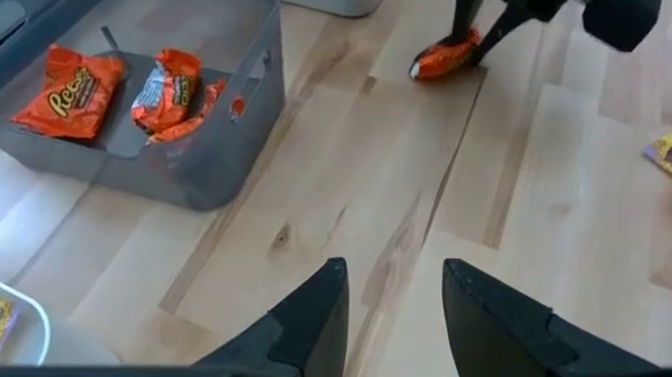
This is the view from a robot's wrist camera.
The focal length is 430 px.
- Tell me how far into the scene the surface at x=406, y=287 sits, measured from the camera.
- 25.1 centimetres
- Q: distance between the surface at x=576, y=239 and the surface at x=162, y=237?
- 26.2 centimetres
- 20 centimetres — is the surface at x=162, y=237 closer than that to the camera?
- no
- Would you say the surface at x=318, y=1 lies more than 80 centimetres from where the camera is?
- no
- Work out how far the surface at x=572, y=340 is from the camera's viewpoint.
- 6.3 centimetres
- what is distance of the surface at x=192, y=204 to the camera
- 28.0 centimetres
